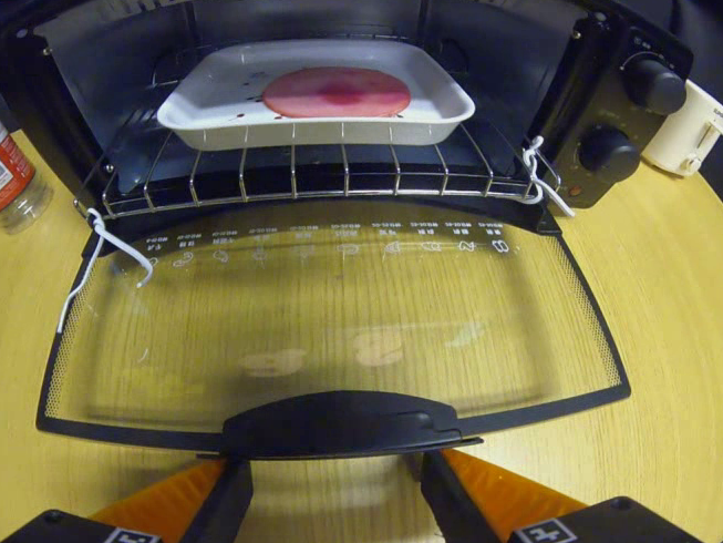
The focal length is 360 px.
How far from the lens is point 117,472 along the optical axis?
0.11m

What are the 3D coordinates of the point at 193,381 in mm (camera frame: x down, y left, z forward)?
(57, 77, 143)

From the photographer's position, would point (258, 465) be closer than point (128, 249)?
Yes

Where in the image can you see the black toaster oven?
[613,84]

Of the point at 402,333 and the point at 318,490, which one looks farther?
the point at 402,333

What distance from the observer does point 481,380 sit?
15.6 cm

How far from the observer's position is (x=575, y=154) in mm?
183

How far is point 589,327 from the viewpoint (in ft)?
0.60

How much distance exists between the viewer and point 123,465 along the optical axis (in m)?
0.11

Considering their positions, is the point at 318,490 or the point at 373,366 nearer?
the point at 318,490

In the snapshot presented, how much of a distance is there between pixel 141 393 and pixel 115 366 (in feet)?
0.08

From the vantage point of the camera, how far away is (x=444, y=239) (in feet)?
0.71

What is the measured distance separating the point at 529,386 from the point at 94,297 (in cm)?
24.7

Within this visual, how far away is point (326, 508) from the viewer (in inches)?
4.45

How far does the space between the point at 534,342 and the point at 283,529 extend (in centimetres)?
16.0

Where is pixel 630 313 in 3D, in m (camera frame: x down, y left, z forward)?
(0.027, -0.189, 0.193)

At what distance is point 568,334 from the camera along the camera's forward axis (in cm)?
17.8

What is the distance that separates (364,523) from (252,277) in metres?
0.15
